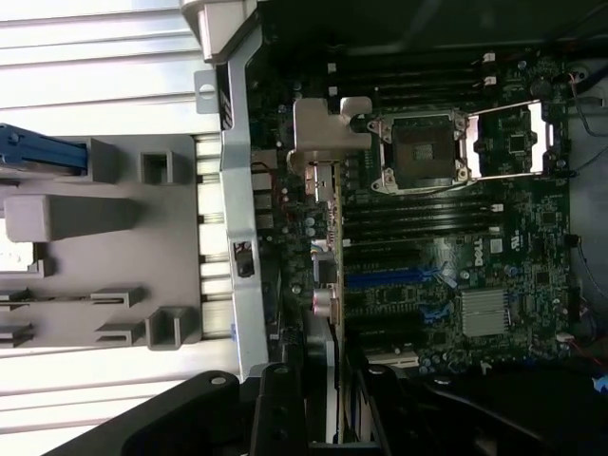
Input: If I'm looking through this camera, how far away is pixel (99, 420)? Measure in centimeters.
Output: Pixel (99, 420) appears at a camera distance of 38.3cm.
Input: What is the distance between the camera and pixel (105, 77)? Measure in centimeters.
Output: From where the picture was taken, pixel (105, 77) is about 35.8cm away.
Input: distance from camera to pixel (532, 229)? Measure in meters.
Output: From the viewpoint of this photo, pixel (532, 229) is 0.361m away.
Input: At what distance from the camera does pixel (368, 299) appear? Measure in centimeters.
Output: Pixel (368, 299) lies at roughly 36.2cm from the camera.
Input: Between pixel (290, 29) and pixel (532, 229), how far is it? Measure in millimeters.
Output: A string stretched from pixel (532, 229) to pixel (290, 29) would measure 289mm.
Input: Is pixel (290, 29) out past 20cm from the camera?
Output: Yes.
